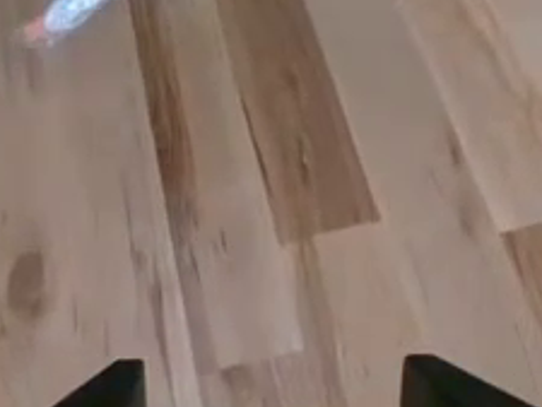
which farther the surface at (x=367, y=49) or the surface at (x=516, y=357): surface at (x=367, y=49)
distance the surface at (x=538, y=61) to the surface at (x=516, y=357) (centimetres): 15
the surface at (x=446, y=386) camera depth (centimetres): 9
